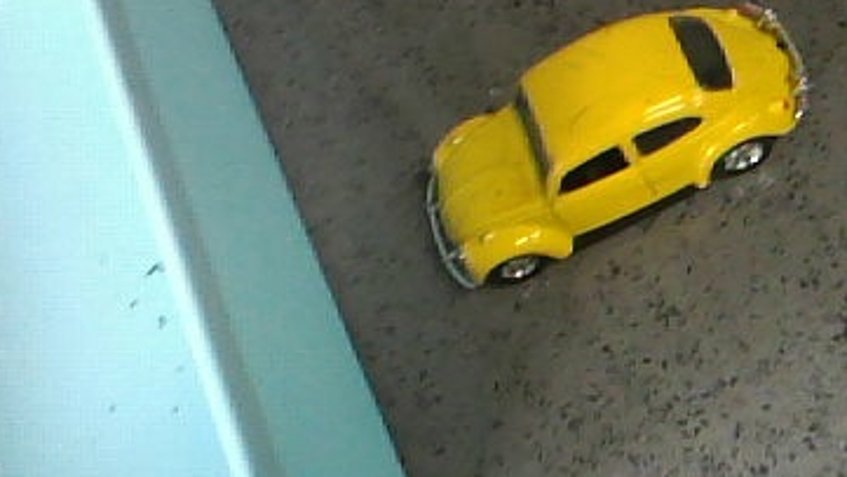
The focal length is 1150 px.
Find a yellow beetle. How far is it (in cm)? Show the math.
Location: (658, 106)
Opposite edges: (567, 47), (644, 206)
Size in pixels = sqrt((644 - 567)^2 + (206 - 47)^2) = 177 px
Physical size ≈ 4.7 cm
Distance from the camera = focal length * physical size / size in pixels = 1150 * 4.7 / 177 = 30.5 cm
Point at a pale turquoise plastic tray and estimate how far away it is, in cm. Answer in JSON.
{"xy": [95, 344], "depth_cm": 36.8}
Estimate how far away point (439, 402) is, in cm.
32.2
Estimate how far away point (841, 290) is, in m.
0.30
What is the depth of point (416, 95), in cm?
36.5
